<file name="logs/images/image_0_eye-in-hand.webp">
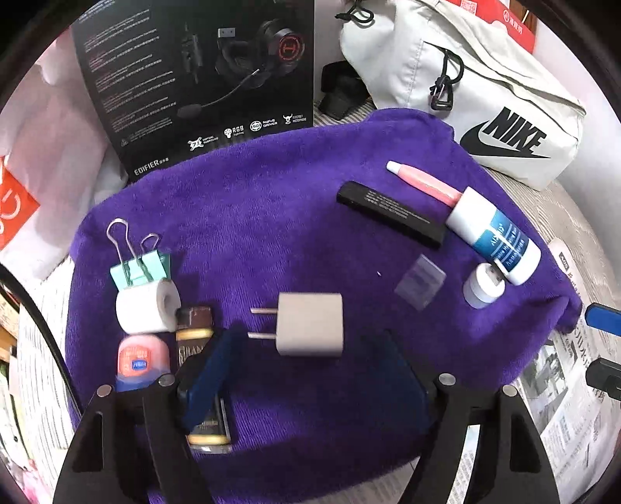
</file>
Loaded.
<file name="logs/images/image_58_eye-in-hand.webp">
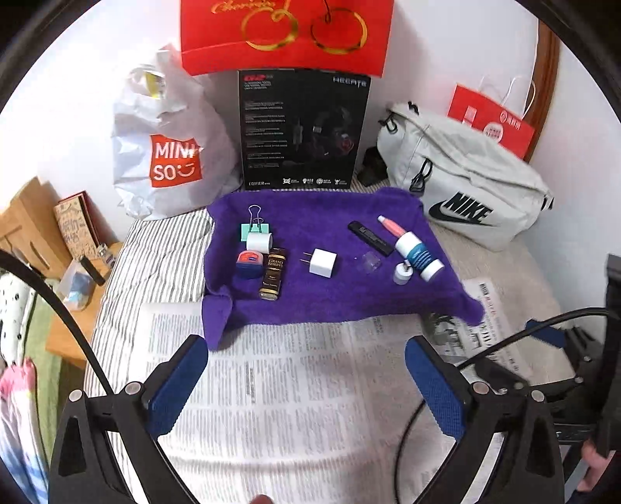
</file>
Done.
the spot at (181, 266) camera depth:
31.4 cm
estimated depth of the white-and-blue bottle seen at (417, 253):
31.0 cm
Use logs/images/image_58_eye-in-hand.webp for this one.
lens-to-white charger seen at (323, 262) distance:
29.6 cm
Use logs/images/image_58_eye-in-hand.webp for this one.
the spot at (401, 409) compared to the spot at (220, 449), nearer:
The spot at (220, 449)
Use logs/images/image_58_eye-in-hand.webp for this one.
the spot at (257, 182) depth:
42.0 cm
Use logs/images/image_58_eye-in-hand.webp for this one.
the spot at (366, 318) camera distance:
28.2 cm
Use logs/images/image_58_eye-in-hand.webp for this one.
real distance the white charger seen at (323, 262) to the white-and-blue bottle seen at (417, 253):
13.6 cm
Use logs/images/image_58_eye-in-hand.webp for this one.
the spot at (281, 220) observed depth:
37.5 cm
